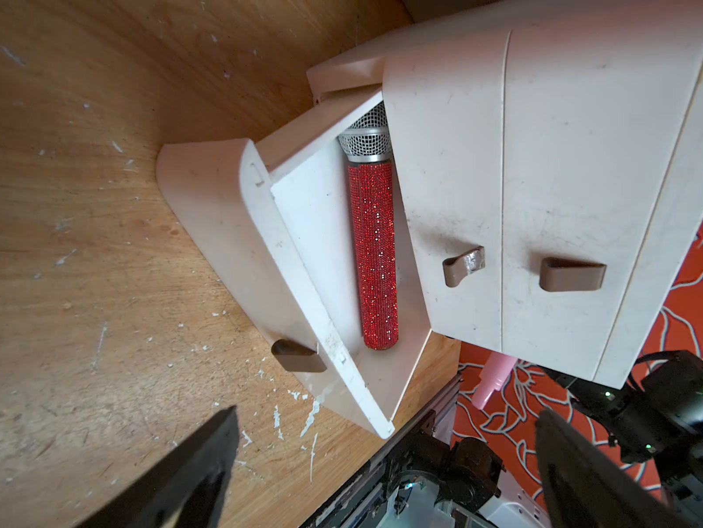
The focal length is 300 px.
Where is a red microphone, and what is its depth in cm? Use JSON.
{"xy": [364, 140], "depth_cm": 23.0}
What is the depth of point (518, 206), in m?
0.190
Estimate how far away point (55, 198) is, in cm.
12.9
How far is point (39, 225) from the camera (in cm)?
12.6
